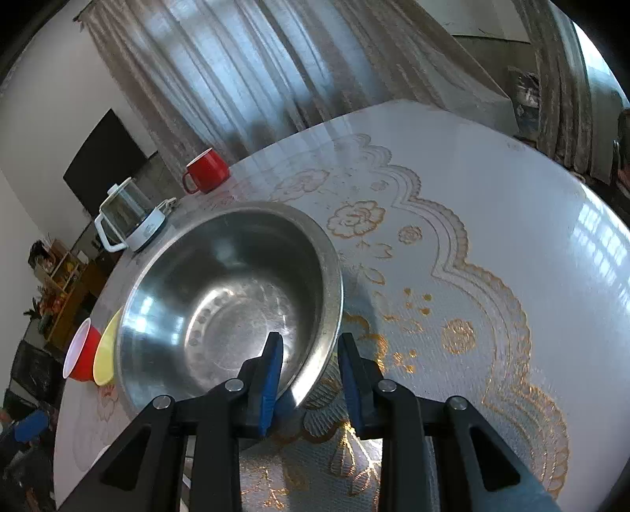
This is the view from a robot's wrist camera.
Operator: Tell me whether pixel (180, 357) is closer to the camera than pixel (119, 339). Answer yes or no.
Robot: no
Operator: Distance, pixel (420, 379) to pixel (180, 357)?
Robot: A straight line from pixel (420, 379) to pixel (180, 357) would be 6.7 inches long.
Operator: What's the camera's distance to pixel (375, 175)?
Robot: The range from the camera to pixel (375, 175) is 10.2 inches.
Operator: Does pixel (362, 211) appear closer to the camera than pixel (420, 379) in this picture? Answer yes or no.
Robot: no
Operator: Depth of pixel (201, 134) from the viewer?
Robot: From where the picture was taken, pixel (201, 134) is about 54.4 inches away.
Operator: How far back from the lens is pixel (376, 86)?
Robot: The estimated depth of pixel (376, 86) from the camera is 43.5 inches.
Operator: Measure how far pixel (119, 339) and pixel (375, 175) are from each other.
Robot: The distance separating pixel (119, 339) and pixel (375, 175) is roughly 11.8 inches.
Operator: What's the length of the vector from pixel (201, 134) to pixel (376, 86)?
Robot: Going straight from pixel (201, 134) to pixel (376, 86) covers 48.1 inches.
